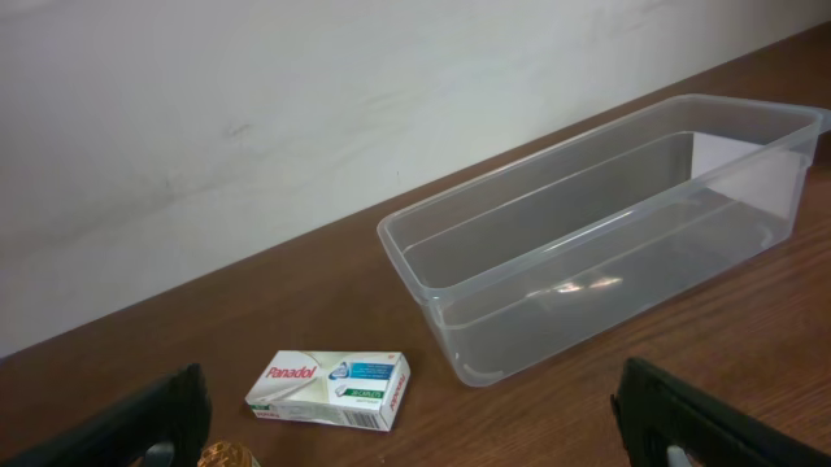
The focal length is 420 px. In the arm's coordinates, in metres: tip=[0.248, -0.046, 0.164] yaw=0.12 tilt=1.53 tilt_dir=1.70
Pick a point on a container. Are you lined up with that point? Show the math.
Container: at (538, 253)
Going straight down, the gripper lands: below the image
Gap right in the image ≈ 0.054 m
Gap up in the image ≈ 0.151 m
Image right, in the arm's axes = (cos(yaw), sin(yaw)) = (cos(0.12), sin(0.12)) = (0.993, 0.120)
Image up, in the arm's axes = (-sin(yaw), cos(yaw)) = (-0.120, 0.993)
Move = gap right × image right + gap up × image up = 0.054 × (0.993, 0.120) + 0.151 × (-0.120, 0.993) = (0.036, 0.156) m
New position = tip + move = (0.248, -0.046) + (0.036, 0.156) = (0.284, 0.110) m
Distance to move = √(0.036² + 0.156²) = 0.160 m
Lined up (within 0.02 m)? 0.160 ≥ 0.02, so no
